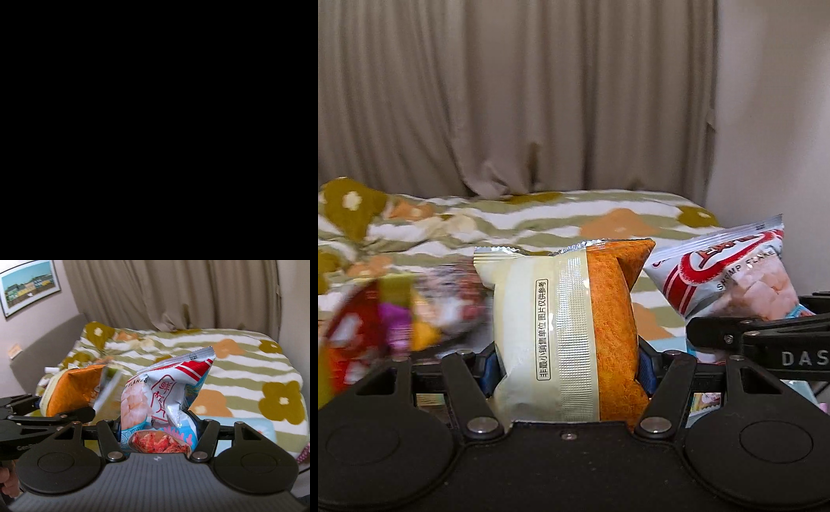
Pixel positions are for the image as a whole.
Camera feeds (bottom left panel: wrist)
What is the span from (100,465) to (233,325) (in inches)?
53.64

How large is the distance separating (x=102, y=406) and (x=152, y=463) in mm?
264

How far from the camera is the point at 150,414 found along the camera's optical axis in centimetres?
10.7

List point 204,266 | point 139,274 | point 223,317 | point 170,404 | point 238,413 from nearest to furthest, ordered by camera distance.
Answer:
point 170,404, point 238,413, point 204,266, point 139,274, point 223,317

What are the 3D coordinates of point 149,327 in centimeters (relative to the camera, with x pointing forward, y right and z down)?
(140.1, -7.7, -54.6)

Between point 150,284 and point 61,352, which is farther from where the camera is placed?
point 61,352

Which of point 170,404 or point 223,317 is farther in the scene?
point 223,317

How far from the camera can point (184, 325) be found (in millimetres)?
1209

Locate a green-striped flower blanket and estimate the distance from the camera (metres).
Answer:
(242, 368), 0.677 metres

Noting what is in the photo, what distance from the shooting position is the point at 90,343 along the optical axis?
46.59 inches

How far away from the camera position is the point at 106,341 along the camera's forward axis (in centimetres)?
114.8

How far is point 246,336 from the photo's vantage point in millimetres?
870

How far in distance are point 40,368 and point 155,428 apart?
1361 mm

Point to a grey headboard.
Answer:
[48,351]

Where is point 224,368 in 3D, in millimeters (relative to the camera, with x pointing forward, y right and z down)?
(715, 360, -65)

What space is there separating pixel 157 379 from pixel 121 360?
95.5 centimetres

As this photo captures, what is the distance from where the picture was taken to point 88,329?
113.9 cm

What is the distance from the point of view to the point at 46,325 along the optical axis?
41.36 inches

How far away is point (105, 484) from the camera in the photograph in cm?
3.9
